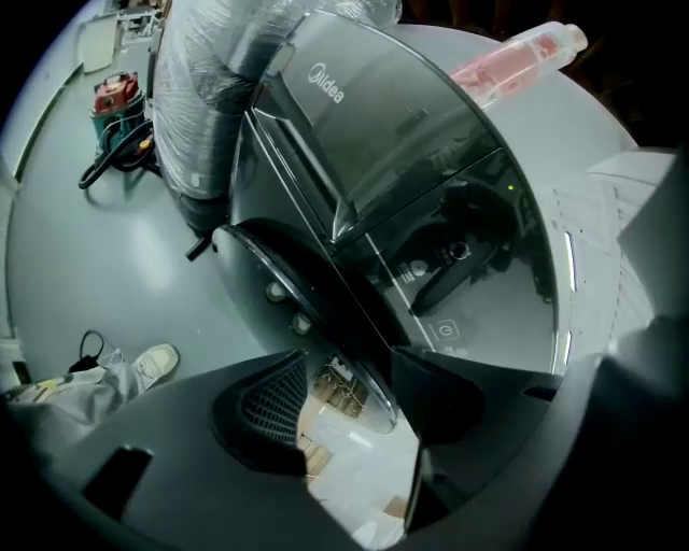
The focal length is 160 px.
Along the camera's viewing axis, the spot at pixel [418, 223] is 9 cm out.
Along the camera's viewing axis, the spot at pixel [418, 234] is 9 cm out.
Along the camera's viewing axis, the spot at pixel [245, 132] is 14 cm out.
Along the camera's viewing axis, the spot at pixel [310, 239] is 14 cm out.
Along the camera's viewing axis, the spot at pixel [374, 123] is 7 cm out.
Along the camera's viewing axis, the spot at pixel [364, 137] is 8 cm out.
